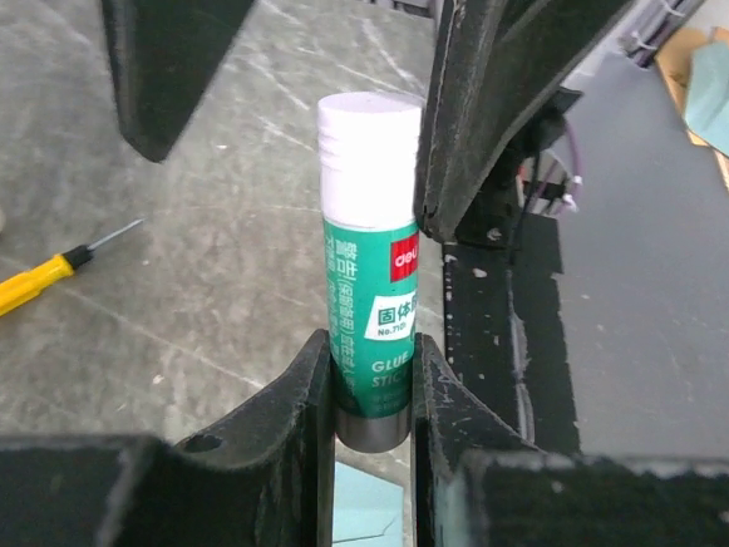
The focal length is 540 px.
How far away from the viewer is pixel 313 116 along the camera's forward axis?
0.56 metres

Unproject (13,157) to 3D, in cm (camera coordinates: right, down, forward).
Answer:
(-28.9, -9.6, 46.6)

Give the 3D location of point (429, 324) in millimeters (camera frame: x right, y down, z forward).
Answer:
(58, 45, 473)

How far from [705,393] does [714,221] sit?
229 millimetres

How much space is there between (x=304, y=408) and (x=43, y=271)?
15.32 inches

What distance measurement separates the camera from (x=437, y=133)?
0.318ft

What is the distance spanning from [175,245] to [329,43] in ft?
0.99

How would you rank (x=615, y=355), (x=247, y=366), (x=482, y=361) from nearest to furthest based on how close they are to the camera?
1. (x=247, y=366)
2. (x=482, y=361)
3. (x=615, y=355)

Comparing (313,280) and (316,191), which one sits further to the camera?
(316,191)

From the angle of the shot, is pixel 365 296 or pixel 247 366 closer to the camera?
pixel 365 296

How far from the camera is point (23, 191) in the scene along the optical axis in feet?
1.49

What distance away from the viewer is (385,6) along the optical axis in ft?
2.22

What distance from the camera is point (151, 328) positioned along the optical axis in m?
0.42

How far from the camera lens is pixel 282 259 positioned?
47.4 centimetres

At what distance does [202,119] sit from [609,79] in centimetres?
51.6

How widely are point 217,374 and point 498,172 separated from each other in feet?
1.06

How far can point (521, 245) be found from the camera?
0.53 metres

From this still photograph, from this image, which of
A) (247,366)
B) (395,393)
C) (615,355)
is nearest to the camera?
(395,393)

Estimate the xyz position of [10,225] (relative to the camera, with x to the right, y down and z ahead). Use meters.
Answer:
(-0.274, -0.037, 0.438)

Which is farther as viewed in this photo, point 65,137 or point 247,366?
point 65,137

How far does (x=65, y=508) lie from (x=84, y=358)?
41.6cm

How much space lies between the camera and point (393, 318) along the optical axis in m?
0.11

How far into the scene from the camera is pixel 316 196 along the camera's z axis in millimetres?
512
